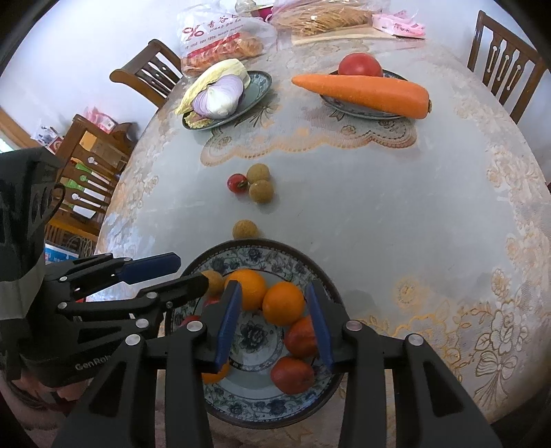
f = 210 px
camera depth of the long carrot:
18.7 cm
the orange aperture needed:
3.2 cm
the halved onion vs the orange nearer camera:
the orange
